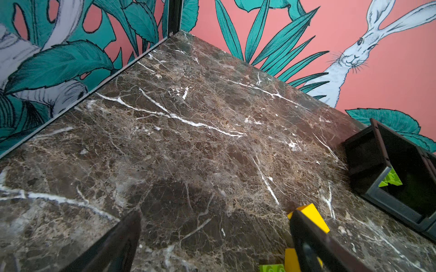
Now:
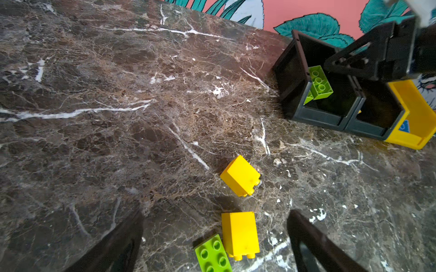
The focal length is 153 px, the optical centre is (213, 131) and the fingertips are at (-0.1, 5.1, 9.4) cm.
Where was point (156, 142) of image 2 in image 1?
[243, 165]
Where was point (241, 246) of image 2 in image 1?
out of view
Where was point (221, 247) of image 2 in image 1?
out of view
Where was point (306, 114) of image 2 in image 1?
[379, 196]
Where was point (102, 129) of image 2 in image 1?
[211, 141]
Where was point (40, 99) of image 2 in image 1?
[182, 109]
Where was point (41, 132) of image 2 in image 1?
[179, 129]
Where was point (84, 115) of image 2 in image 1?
[202, 127]
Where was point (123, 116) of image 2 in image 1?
[224, 137]
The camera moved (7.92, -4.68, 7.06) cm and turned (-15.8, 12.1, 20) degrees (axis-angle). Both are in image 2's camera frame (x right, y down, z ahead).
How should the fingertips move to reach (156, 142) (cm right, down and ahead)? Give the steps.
Match in image 1: (243, 165)
Lens distortion: small
With the camera's turn undone = (243, 165) rotated by (15.8, -12.1, -20) degrees = (213, 116)
Parallax in x = 213 − 156 = 57 px
Pixels from centre = 213 − 213 = 0 px
Depth = (focal length × move right − pixels from centre × move ahead) ÷ parallax = (153 × 7.92 − 0 × 7.06) ÷ 57 = (1211.76 − 0) ÷ 57 = 1211.76 ÷ 57 = 21.3 cm
Right of the camera = (x − centre x) × depth ÷ focal length = (156 − 213) × 21.3 ÷ 153 = -7.9 cm
Down from the camera = (y − centre y) × depth ÷ focal length = (142 − 131) × 21.3 ÷ 153 = 1.5 cm
Offset = (right, down, depth) − fingertips = (-7.9, 1.5, 21.3) − (-0.1, 5.1, 9.4) = (-7.8, -3.6, 11.9) cm
Is that point where the fingertips would close? no
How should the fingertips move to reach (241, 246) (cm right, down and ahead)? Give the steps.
Match in image 1: out of view, so can't triangulate
Depth by eye ≈ 16.6 cm
Right of the camera ≈ 3.1 cm
Down from the camera ≈ 11.7 cm
Offset = (right, down, depth) − fingertips = (3.1, 11.7, 16.6) − (-0.1, 5.1, 9.4) = (3.2, 6.6, 7.2) cm
Is that point where the fingertips would close? no
